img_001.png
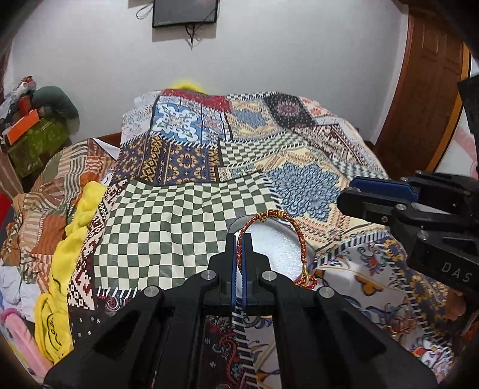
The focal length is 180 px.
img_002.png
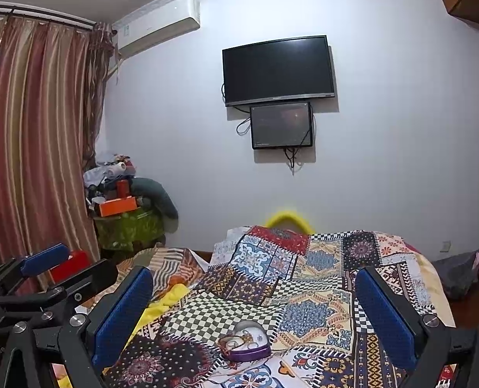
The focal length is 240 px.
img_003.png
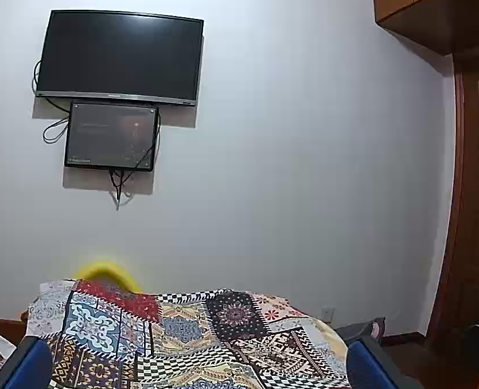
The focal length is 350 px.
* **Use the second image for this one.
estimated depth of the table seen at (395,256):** 70 centimetres
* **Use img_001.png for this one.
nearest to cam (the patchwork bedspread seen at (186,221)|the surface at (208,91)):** the patchwork bedspread seen at (186,221)
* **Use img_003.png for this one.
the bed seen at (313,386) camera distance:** 60 centimetres
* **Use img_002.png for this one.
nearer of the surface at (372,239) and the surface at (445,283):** the surface at (372,239)
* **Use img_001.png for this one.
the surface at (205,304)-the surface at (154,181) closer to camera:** the surface at (205,304)
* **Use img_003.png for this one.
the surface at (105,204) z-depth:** 153 centimetres
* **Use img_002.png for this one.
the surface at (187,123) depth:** 179 centimetres
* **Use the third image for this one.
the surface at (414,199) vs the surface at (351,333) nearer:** the surface at (351,333)
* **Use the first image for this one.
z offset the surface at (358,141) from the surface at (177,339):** 50 centimetres
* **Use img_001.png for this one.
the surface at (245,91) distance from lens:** 122 centimetres
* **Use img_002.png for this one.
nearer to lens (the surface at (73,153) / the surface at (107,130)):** the surface at (73,153)
